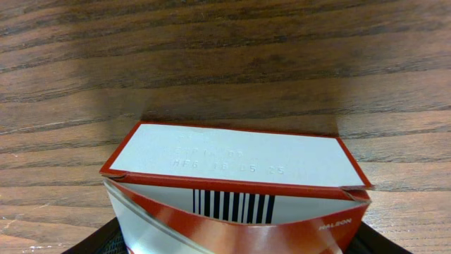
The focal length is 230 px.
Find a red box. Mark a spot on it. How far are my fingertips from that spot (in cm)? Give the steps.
Where the fingertips would meet: pixel (225, 208), depth ≈ 9.5 cm
Red box: pixel (220, 190), depth ≈ 5.6 cm
Forward = object depth - fingertip depth = 5.6 - 9.5 = -3.9 cm
Right of the fingertips ≈ -0.1 cm
Down from the fingertips ≈ -1.8 cm
Total distance = √(forward² + right² + down²) = √((-3.9)² + (-0.1)² + (-1.8)²) = 4.3 cm
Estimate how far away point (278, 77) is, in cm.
6.8
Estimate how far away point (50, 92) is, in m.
0.08
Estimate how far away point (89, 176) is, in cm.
9.9
